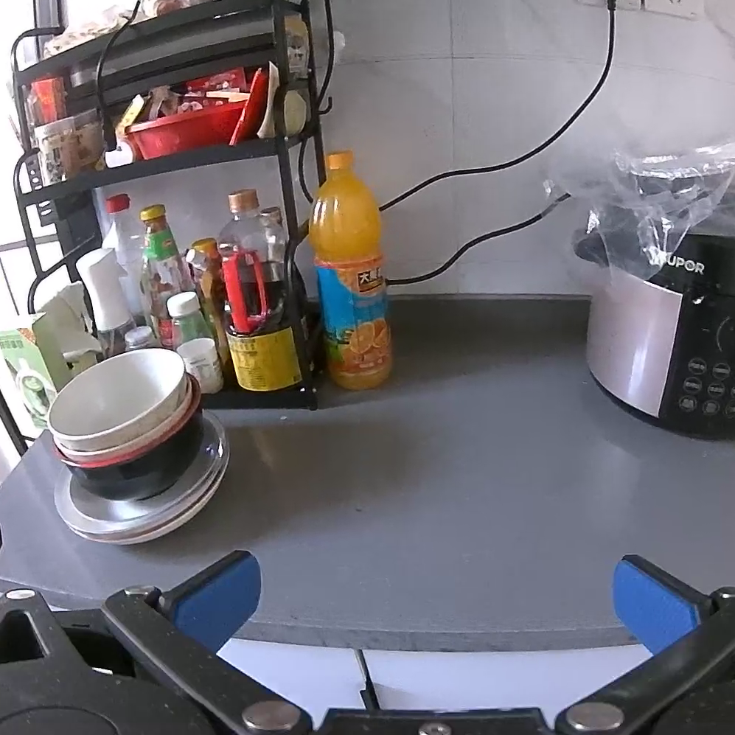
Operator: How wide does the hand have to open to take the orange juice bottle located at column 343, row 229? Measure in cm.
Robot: 7.4 cm
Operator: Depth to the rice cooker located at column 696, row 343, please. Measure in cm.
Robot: 49.5 cm
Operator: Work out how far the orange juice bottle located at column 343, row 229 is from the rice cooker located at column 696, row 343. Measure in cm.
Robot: 38.5 cm
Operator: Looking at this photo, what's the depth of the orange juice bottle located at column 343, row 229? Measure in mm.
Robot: 560 mm
